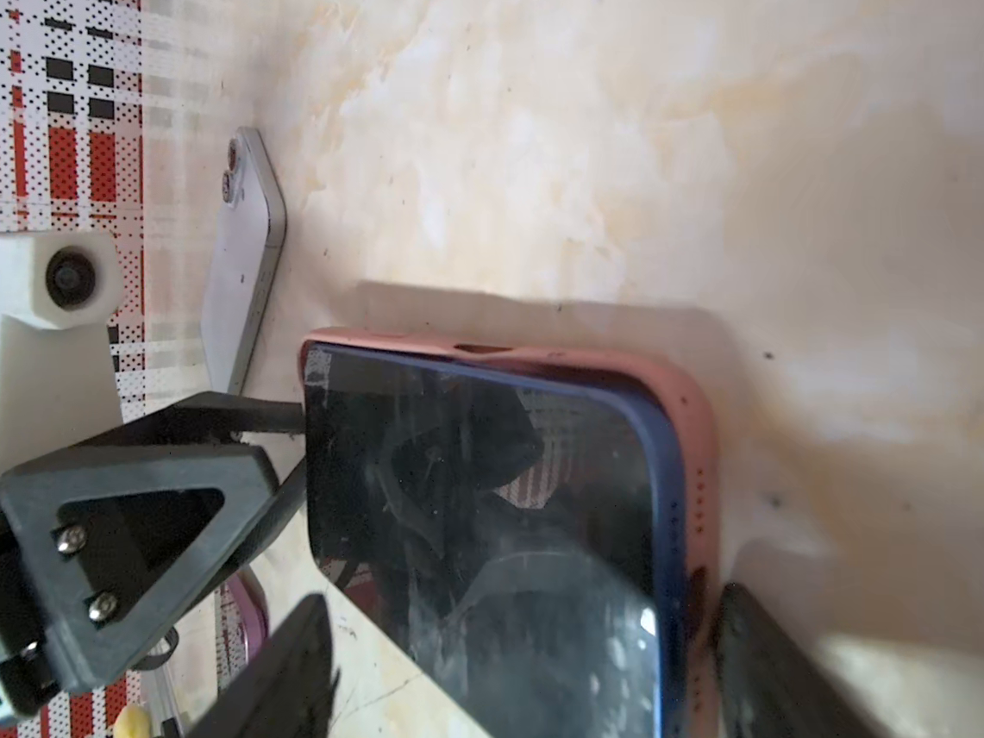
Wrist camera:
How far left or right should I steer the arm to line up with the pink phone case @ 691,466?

3 centimetres right

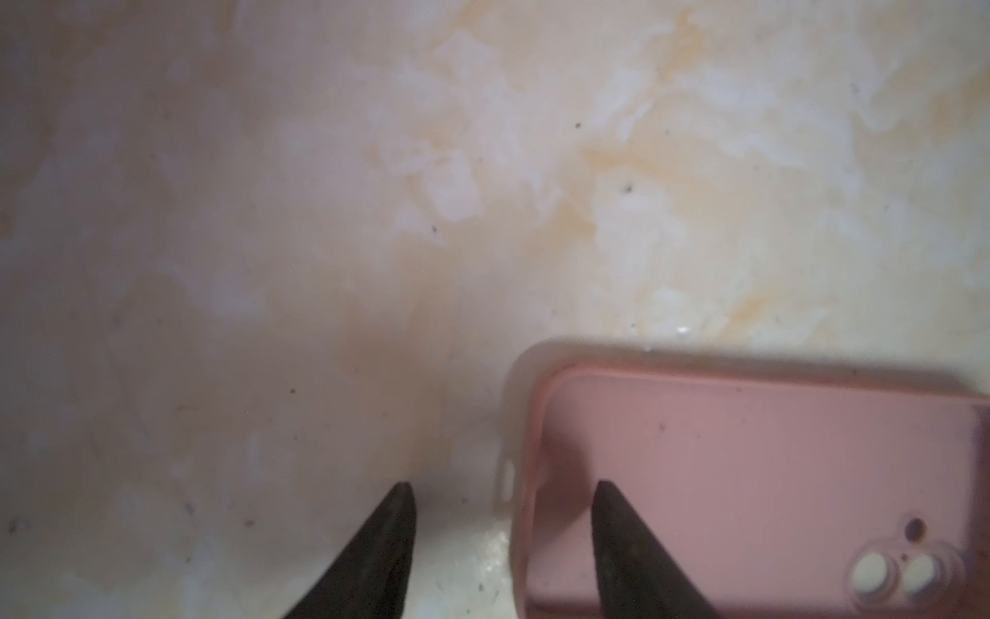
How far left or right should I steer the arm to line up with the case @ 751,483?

8 centimetres right

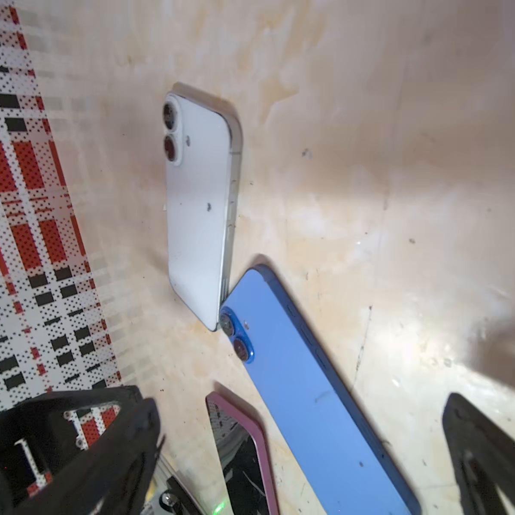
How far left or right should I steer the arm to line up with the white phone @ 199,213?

6 centimetres left

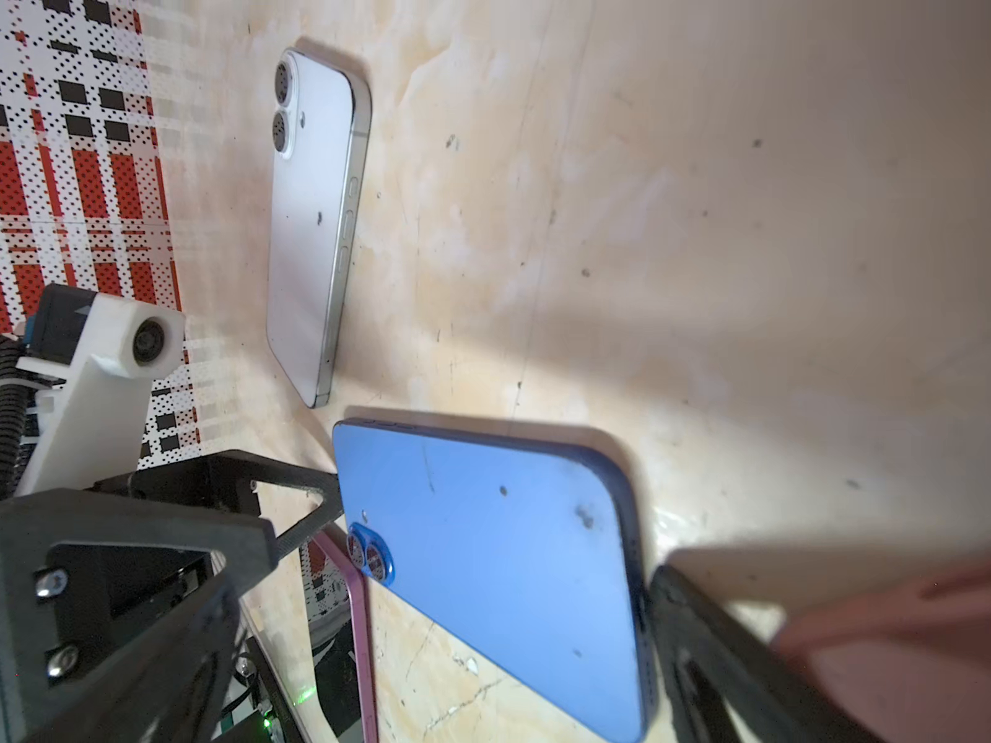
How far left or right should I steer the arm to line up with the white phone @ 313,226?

5 centimetres left

